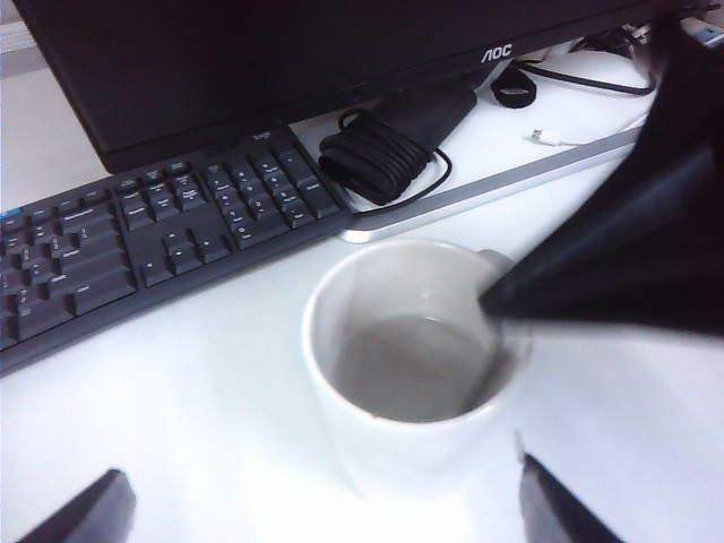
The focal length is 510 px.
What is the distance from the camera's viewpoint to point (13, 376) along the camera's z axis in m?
0.321

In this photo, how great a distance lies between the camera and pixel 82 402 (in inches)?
12.14

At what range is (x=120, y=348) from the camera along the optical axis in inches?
13.04

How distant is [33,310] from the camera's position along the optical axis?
0.322 meters

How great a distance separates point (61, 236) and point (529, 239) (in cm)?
33.5

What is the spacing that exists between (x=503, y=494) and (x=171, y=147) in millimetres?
276

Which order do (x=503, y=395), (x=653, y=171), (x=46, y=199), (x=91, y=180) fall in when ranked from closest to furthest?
(x=653, y=171) → (x=503, y=395) → (x=46, y=199) → (x=91, y=180)

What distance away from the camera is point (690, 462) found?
0.273 metres

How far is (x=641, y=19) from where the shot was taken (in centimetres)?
40.9

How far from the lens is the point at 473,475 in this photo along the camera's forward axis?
272mm

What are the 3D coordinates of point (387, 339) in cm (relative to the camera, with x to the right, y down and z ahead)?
(0.8, 3.4, 26.1)

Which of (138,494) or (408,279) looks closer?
(408,279)

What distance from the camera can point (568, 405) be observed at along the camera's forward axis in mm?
296

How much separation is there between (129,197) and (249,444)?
0.699 feet

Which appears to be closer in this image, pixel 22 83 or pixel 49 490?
pixel 49 490

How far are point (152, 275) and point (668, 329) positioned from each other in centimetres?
29.8

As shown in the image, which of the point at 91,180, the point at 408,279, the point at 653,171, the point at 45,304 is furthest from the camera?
the point at 91,180

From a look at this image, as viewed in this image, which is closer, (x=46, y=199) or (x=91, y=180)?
(x=46, y=199)

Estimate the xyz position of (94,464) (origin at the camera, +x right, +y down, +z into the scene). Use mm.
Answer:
(-153, 106, 284)

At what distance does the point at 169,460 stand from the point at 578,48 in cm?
54.9

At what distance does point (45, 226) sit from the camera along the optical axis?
370 millimetres

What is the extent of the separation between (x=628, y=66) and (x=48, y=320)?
0.556 meters

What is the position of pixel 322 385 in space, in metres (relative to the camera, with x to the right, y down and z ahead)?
(-0.017, 0.038, 0.175)
